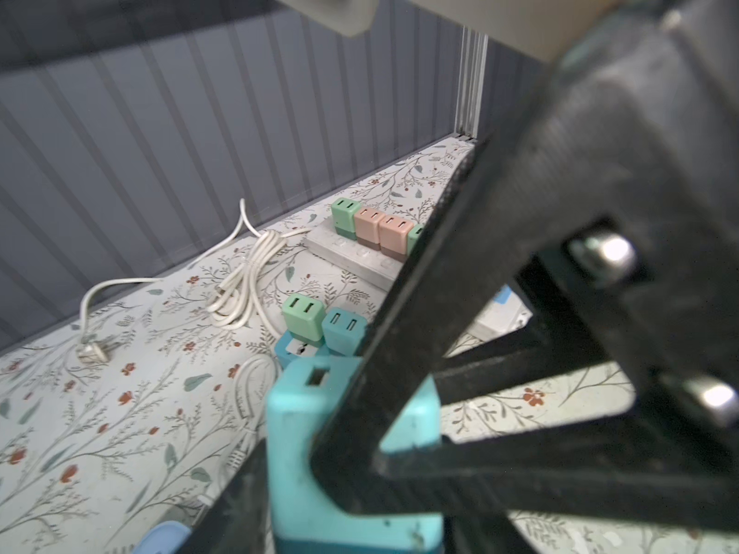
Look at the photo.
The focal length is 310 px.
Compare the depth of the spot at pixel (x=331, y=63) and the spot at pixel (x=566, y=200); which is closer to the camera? the spot at pixel (x=566, y=200)
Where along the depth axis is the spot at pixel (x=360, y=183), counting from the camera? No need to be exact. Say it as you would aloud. twenty-four inches
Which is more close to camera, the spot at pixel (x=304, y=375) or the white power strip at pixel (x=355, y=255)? the spot at pixel (x=304, y=375)
